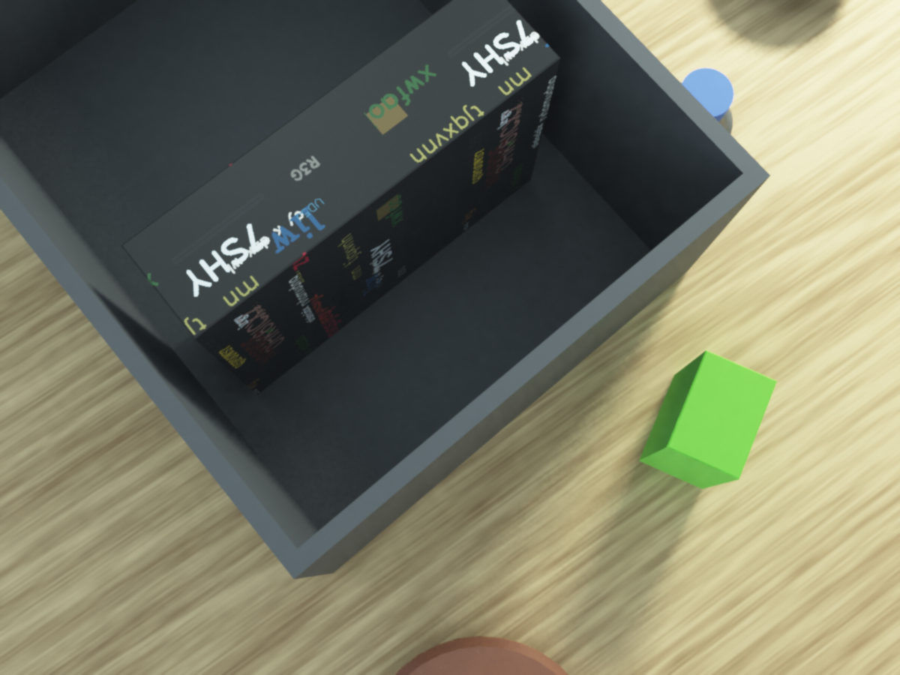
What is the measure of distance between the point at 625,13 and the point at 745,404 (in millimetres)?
302

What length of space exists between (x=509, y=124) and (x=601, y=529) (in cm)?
25.7

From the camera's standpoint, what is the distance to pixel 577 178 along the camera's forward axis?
0.668m

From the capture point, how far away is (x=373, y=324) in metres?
0.645

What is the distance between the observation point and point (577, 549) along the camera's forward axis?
61.9 cm

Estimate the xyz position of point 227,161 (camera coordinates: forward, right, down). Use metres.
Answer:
(0.668, -0.149, -0.118)

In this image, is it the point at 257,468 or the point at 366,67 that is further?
the point at 257,468

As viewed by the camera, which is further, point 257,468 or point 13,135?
point 13,135

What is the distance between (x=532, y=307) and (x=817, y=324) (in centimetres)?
18.7

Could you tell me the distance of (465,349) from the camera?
642mm

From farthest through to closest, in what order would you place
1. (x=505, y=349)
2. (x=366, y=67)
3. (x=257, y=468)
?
(x=505, y=349), (x=257, y=468), (x=366, y=67)

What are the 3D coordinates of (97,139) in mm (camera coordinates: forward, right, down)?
(671, -238, -133)

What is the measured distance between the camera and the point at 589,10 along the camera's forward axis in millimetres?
511

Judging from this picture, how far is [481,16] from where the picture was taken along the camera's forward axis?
0.508 m

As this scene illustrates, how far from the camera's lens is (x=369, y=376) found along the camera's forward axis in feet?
2.093

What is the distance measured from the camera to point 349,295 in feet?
1.945

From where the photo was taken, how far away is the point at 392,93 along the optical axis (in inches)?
19.64

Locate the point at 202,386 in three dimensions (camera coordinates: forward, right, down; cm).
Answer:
(63.5, -15.8, 3.1)

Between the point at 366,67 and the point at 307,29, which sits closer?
the point at 366,67

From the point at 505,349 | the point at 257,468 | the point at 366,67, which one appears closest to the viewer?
the point at 366,67

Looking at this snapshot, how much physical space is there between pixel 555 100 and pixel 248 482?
1.011ft

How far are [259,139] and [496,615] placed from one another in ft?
1.139
